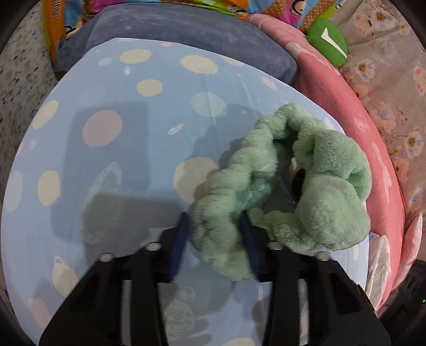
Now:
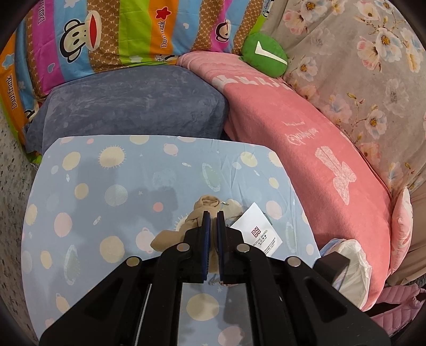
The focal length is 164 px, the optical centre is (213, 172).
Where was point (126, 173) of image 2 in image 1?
[222, 85]
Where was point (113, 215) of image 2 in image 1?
[206, 128]
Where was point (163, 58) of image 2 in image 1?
[235, 9]
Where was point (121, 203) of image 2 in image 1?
[218, 115]
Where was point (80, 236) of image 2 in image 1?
[136, 150]
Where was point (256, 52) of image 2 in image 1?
[322, 36]
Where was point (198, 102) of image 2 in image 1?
[276, 58]
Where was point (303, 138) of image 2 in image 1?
[364, 127]
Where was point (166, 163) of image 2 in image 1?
[268, 93]
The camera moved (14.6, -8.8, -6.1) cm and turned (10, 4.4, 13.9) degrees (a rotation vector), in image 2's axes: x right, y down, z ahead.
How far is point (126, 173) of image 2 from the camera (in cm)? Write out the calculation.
Match in image 1: (222, 85)
Lens distortion: too large to triangulate
Estimated depth ≈ 29.9 cm
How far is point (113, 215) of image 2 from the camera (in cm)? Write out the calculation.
Match in image 1: (206, 128)
Lens distortion: too large to triangulate
Estimated depth ≈ 24.2 cm
